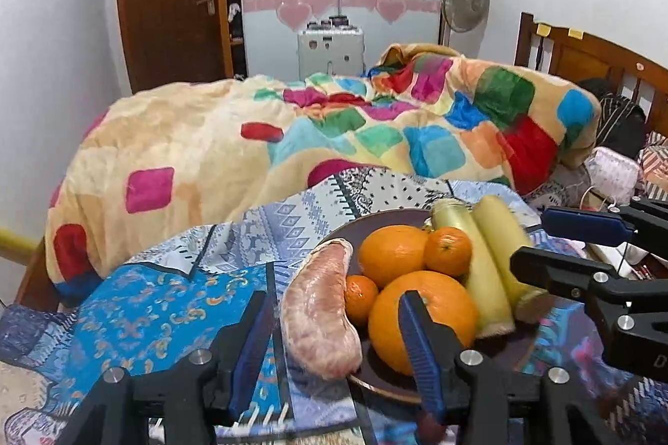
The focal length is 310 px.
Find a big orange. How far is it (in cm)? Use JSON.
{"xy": [441, 303], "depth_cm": 16.1}
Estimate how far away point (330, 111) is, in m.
0.69
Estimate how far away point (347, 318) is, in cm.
19.7
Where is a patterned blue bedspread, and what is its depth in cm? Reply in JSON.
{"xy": [155, 313], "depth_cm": 22.4}
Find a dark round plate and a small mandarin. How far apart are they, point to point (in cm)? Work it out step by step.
Dark round plate: pixel (388, 390), depth ≈ 16.2 cm
Small mandarin: pixel (360, 295), depth ≈ 19.9 cm
Gap in the image plane ≈ 5.4 cm
Depth gap = 19.9 - 16.2 = 3.7 cm
Straight-line distance = √(gap in the image plane² + depth gap²) = √(5.4² + 3.7²) = 6.5 cm
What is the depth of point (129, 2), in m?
1.53
